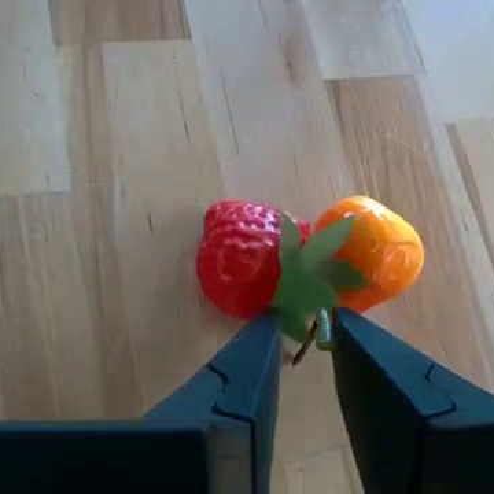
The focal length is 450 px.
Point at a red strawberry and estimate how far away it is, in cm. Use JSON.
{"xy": [239, 258], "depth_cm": 11.4}
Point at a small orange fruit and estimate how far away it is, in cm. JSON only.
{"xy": [373, 253], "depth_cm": 11.3}
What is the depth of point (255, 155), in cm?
14.5
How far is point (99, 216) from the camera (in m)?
0.128
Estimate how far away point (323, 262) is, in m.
0.113
